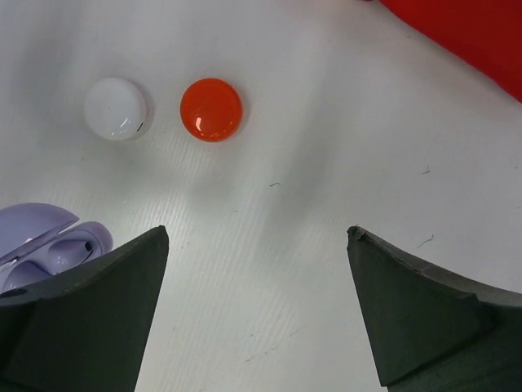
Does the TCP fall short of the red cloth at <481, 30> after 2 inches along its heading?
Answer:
Yes.
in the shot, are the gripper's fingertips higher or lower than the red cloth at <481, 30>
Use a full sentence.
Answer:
In the shot, the gripper's fingertips appear lower than the red cloth at <481, 30>.
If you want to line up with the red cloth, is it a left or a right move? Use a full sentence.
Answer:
The red cloth lies to the gripper's right.
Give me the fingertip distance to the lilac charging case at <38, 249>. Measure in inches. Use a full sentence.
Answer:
The straight-line distance between the gripper tips and the lilac charging case is 4 inches.
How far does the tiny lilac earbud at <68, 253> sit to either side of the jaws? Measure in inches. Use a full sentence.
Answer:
In the left-right direction, the tiny lilac earbud at <68, 253> is displaced from the claw by 3 inches left.
